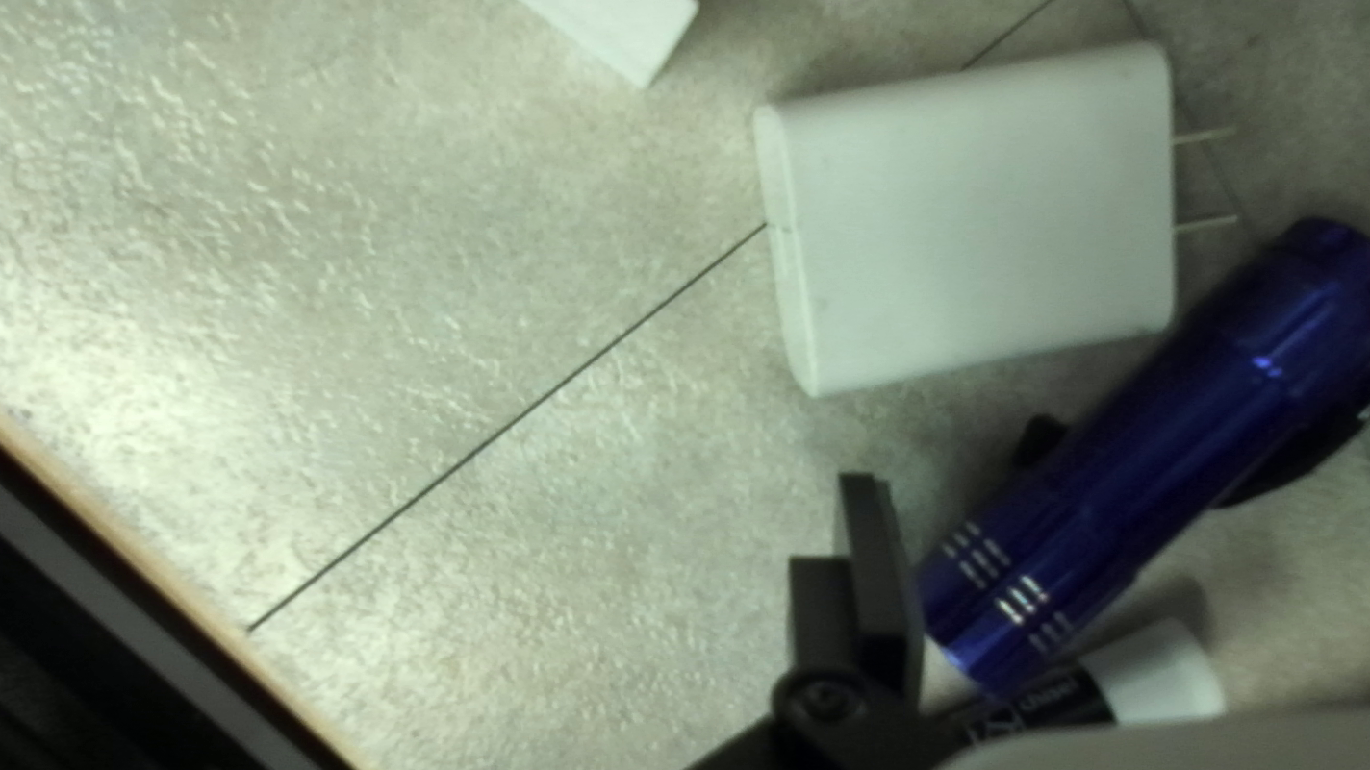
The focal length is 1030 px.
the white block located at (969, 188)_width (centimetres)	3.8
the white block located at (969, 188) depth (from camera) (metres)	0.135
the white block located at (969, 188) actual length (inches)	2.1
